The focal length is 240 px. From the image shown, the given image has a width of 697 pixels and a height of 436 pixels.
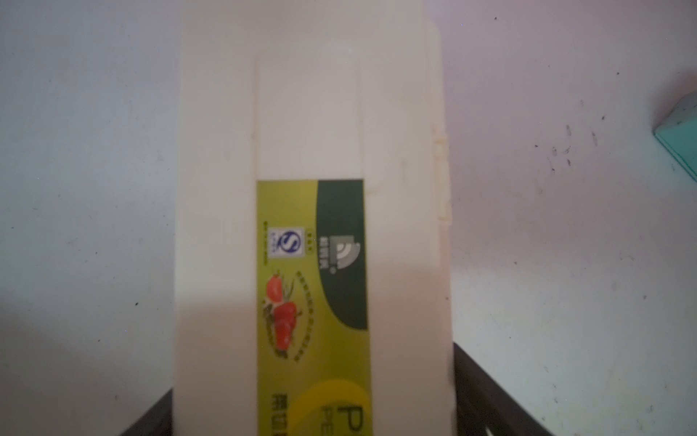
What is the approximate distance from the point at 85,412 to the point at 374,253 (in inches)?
8.69

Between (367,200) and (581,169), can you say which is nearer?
(367,200)

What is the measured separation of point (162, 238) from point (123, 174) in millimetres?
54

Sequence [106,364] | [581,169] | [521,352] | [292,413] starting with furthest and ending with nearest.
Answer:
1. [581,169]
2. [521,352]
3. [106,364]
4. [292,413]

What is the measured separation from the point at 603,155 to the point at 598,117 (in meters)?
0.04

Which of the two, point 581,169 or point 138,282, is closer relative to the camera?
point 138,282

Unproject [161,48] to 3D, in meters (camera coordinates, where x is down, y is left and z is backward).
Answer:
(-0.128, 0.144, -0.198)

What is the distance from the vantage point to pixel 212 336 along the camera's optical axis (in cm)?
6.4

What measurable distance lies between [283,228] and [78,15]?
27.8 cm

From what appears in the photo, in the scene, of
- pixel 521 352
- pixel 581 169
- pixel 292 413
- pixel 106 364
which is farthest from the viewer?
pixel 581 169

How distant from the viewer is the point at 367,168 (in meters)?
0.07

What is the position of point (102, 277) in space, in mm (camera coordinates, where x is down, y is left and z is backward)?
(39, 163, -168)

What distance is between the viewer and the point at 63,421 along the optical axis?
0.15 metres

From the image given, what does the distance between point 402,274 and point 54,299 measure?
23.2cm

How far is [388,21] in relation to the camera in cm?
7.1

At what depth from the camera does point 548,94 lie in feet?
0.74

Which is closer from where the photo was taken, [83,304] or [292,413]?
[292,413]

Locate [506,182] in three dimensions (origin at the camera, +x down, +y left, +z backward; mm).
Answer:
(-28, -144, -208)

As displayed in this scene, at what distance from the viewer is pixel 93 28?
0.638ft

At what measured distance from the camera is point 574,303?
19.7cm

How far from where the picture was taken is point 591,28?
0.24 metres

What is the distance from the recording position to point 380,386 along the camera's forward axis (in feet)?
0.22

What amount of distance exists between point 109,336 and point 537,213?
33.4 cm
